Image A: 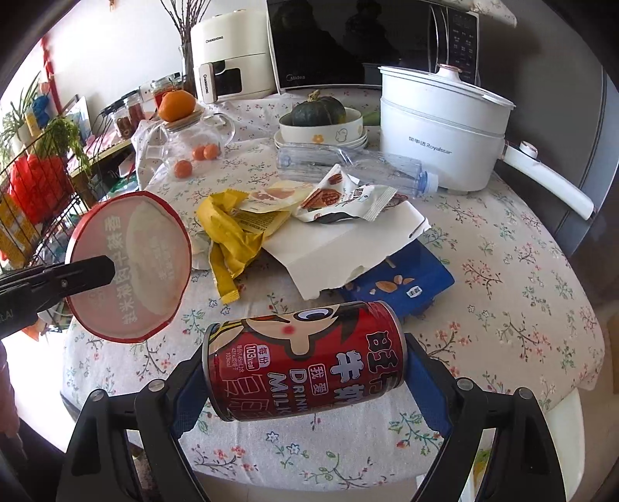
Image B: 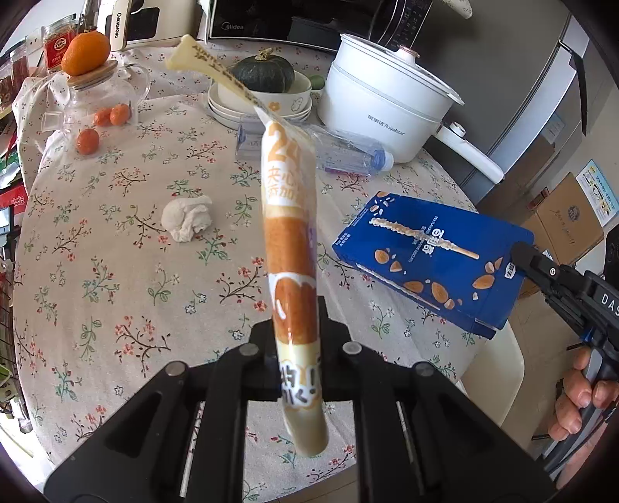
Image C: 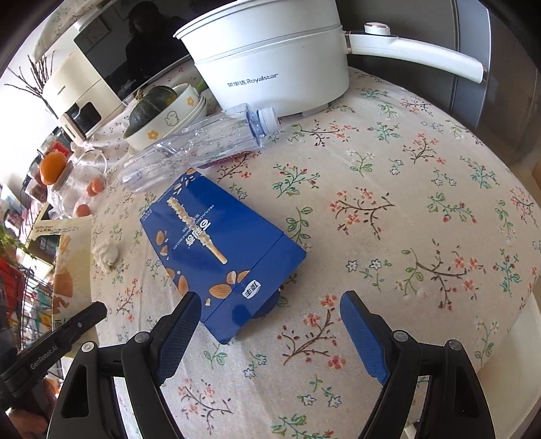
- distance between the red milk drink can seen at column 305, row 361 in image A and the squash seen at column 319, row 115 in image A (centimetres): 37.8
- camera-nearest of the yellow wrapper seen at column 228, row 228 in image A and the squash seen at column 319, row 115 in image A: yellow wrapper
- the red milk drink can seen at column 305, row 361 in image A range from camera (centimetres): 8.7
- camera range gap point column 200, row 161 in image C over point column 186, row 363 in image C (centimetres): 9.7
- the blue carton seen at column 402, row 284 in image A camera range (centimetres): 19.2
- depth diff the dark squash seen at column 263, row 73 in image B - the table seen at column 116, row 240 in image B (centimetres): 7.8
